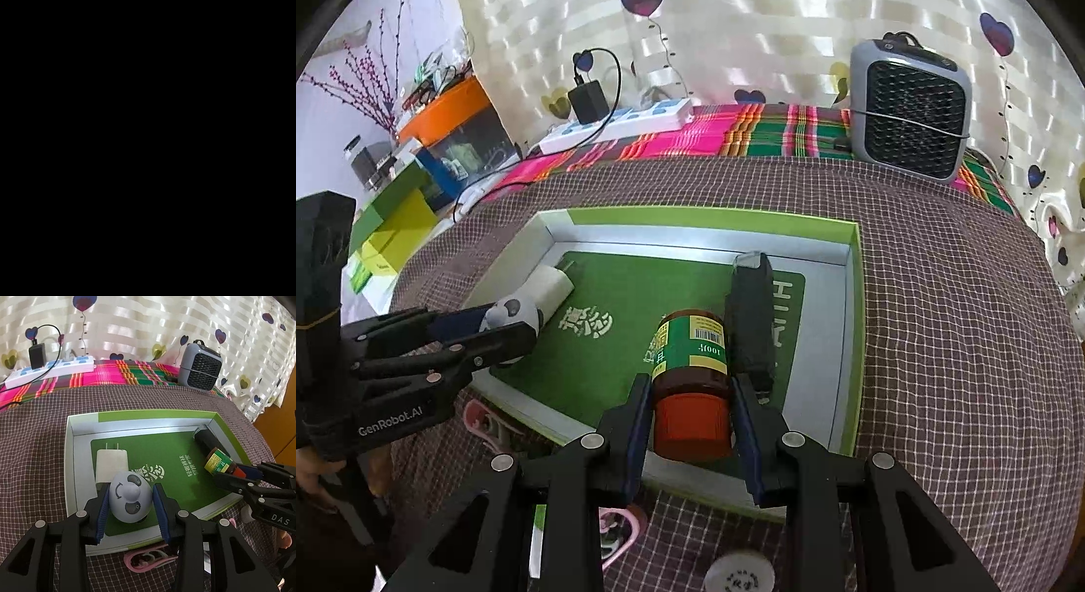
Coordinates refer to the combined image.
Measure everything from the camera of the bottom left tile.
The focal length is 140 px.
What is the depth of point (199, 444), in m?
0.192
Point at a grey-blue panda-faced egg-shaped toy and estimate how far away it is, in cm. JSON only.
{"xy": [129, 496], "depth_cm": 10.2}
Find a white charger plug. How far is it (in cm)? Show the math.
Position in the image: (112, 464)
Endpoints: (96, 466), (128, 466)
Apparent span = 128 - 96 = 32 px
Real span ≈ 3.1 cm
Distance from the camera = focal length * real span / apparent span = 140 * 3.1 / 32 = 13.6 cm
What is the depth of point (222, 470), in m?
0.133
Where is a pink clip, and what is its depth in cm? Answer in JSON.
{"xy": [144, 557], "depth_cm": 9.7}
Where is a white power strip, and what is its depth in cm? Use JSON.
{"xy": [49, 371], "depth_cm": 26.0}
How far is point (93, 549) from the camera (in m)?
0.100
